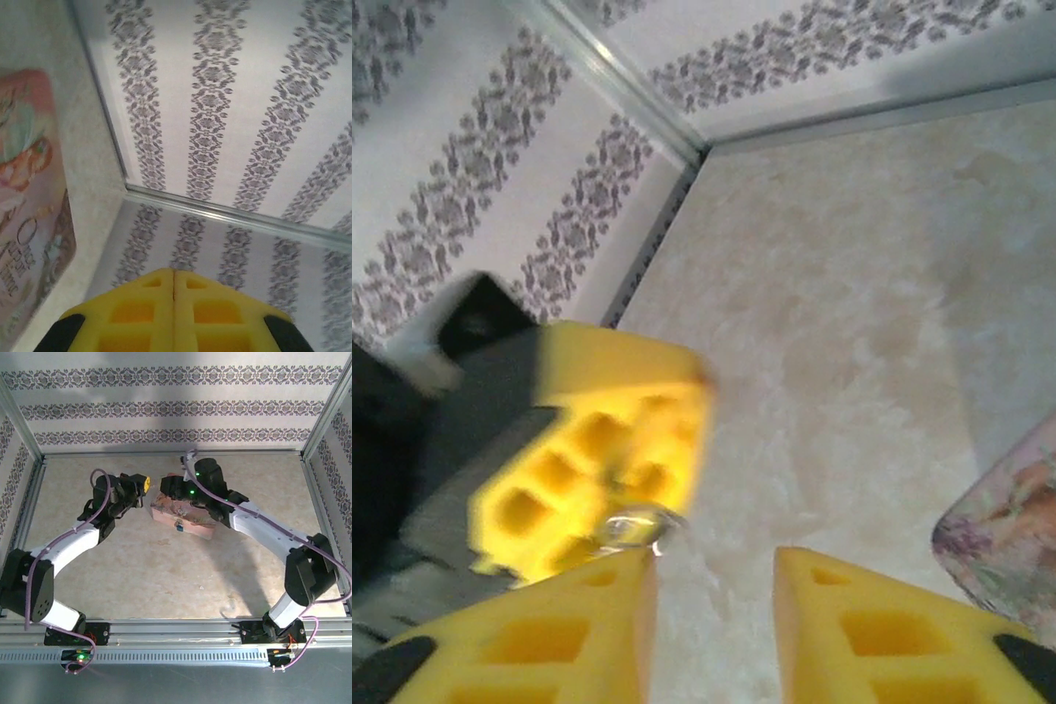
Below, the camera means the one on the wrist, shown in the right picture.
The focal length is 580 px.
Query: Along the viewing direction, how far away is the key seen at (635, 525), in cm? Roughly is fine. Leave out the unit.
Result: 14
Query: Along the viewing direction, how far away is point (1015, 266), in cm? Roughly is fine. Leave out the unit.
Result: 36
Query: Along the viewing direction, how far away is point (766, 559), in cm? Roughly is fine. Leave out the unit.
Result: 39
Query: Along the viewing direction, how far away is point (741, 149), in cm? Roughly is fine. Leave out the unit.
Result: 67
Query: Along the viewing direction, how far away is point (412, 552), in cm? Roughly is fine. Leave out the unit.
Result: 12
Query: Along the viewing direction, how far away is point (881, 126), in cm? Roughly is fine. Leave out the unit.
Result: 52
